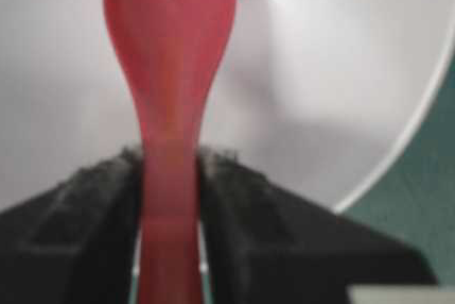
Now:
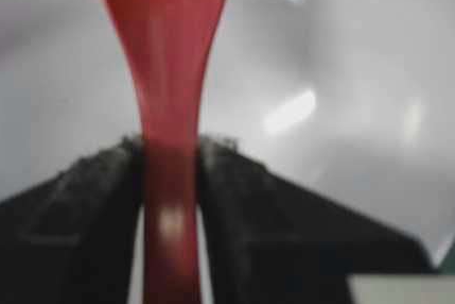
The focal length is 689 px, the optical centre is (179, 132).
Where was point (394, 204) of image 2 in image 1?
[361, 80]
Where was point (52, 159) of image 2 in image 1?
[10, 20]
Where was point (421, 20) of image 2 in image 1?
out of view
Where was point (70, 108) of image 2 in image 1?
out of view
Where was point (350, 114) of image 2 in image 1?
out of view
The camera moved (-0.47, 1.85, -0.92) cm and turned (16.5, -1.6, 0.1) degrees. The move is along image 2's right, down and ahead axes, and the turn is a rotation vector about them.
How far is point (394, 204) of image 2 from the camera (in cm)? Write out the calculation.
In image 1: (361, 80)
Lens distortion: small
Corrected for the turn = (361, 80) rotated by (-16.5, 1.6, -0.1) degrees = (386, 281)
Shift in y = 281 - 204 = 77 px
Pixels from centre = 281 - 132 = 149 px
Depth = (focal length * move down - pixels from centre * move ahead) / shift = (689 * 1.85 - 149 * (-0.92)) / 77 = (1274.65 - (-137.08)) / 77 = 1411.73 / 77 = 18.3 cm
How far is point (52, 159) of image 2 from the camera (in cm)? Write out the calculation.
In image 1: (10, 20)
Lens distortion: small
Corrected for the turn = (10, 20) rotated by (-16.5, 1.6, -0.1) degrees = (31, 220)
Shift in y = 220 - 159 = 61 px
Pixels from centre = 220 - 132 = 88 px
Depth = (focal length * move down - pixels from centre * move ahead) / shift = (689 * 1.85 - 88 * (-0.92)) / 61 = (1274.65 - (-80.96)) / 61 = 1355.61 / 61 = 22.2 cm
